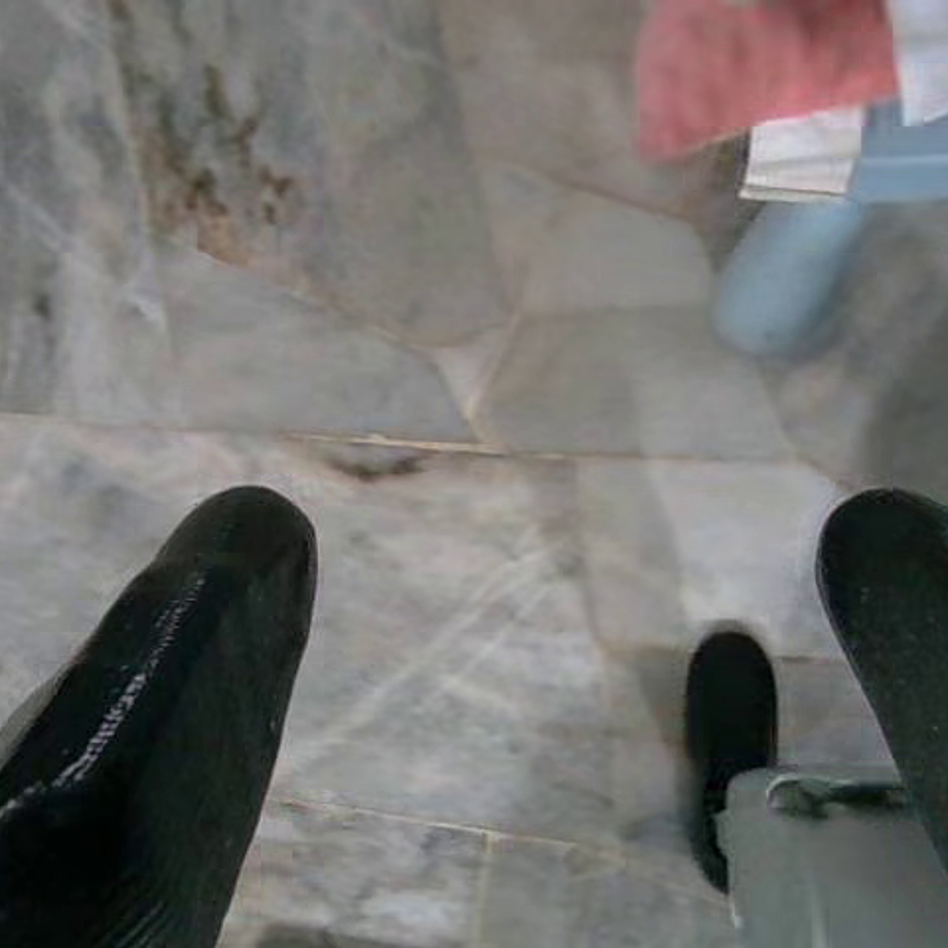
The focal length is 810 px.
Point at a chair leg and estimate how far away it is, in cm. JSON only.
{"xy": [779, 275], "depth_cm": 53.7}
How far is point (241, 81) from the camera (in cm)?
78.2
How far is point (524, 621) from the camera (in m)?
0.690
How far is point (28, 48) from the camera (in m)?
0.832
